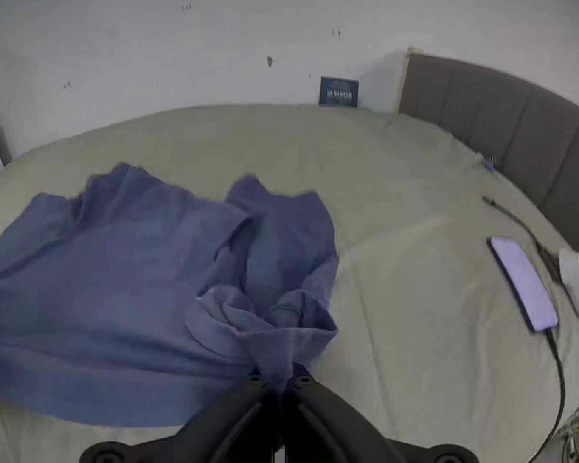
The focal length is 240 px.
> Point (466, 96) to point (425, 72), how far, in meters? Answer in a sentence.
Between point (466, 96) and point (425, 72), the distance is 0.268 m.
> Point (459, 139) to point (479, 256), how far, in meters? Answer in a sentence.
Between point (459, 139) and point (479, 256), the distance is 0.531 m.
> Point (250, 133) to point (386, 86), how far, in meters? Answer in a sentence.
Between point (250, 133) and point (386, 86), the distance is 0.826 m.
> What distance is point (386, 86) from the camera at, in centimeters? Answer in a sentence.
Measured from the camera, point (386, 86) is 95.5 cm away.
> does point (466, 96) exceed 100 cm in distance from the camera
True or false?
false
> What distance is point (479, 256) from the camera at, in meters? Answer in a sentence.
Along the camera's viewing axis, point (479, 256) is 0.261 m out.
